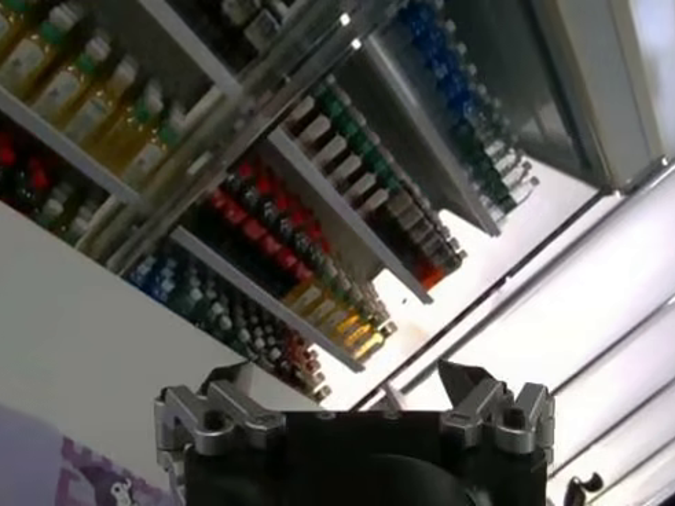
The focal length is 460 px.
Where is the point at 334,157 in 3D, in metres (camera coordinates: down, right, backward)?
(-0.266, -0.009, -1.273)

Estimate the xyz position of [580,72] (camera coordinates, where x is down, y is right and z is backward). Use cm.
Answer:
(-47.8, 64.4, -122.4)

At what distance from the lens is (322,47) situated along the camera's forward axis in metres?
0.981

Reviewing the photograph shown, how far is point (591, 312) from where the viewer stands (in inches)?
106.79

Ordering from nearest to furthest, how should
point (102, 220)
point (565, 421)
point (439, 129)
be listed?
point (102, 220) < point (439, 129) < point (565, 421)

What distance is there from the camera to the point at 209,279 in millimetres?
1429

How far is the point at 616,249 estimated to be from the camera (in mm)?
2510

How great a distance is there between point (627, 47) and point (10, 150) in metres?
1.539

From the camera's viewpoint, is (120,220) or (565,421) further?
(565,421)

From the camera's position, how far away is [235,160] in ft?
3.345

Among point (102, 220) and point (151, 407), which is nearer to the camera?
point (151, 407)

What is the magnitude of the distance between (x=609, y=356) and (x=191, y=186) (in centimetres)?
297.5

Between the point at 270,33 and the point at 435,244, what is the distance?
0.845m

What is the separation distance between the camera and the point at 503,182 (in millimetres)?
1547

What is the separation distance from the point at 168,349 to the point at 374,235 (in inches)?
35.70

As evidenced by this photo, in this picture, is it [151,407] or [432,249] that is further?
[432,249]

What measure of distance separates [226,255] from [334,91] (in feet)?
1.736

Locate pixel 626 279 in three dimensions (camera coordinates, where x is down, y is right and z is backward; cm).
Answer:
(15.5, 166.5, -265.7)

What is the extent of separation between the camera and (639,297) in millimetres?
2765

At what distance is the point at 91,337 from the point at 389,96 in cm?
106.8

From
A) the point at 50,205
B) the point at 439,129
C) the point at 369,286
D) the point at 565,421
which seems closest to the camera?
the point at 50,205

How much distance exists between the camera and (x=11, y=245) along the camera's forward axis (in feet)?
1.530

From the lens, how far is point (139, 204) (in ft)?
3.360
